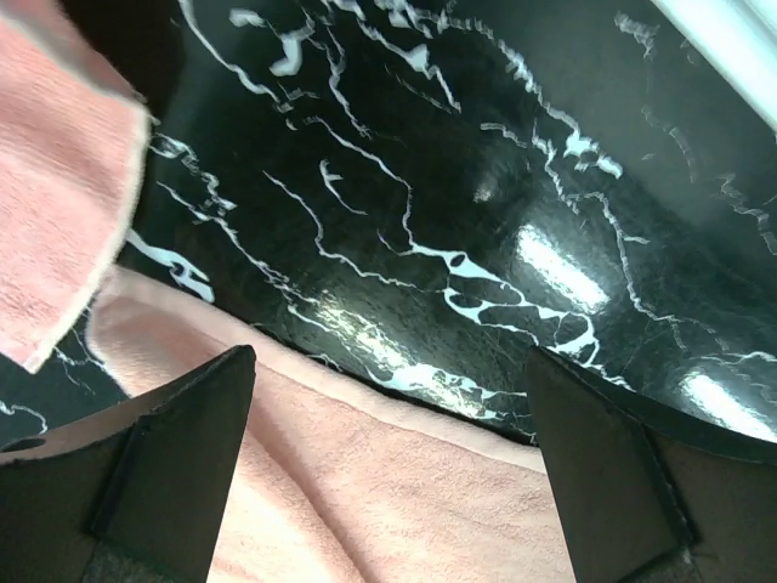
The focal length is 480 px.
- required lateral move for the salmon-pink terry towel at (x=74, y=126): Left.
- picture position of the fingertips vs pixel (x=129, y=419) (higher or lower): Higher.
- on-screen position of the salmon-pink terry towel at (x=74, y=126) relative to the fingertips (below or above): Above.
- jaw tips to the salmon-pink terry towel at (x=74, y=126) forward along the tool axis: 3.8 in.
